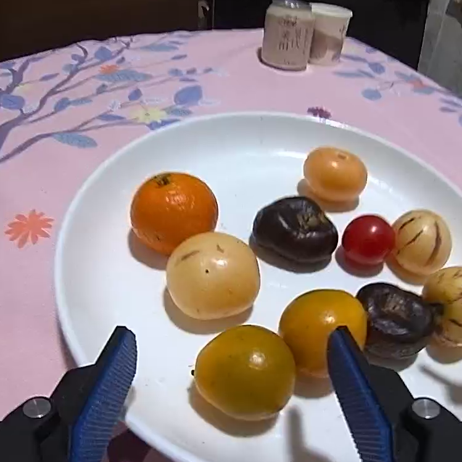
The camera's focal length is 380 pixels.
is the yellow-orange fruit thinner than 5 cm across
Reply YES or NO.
YES
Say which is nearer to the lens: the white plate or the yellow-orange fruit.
the yellow-orange fruit
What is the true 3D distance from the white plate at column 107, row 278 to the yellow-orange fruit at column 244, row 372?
9.1 cm
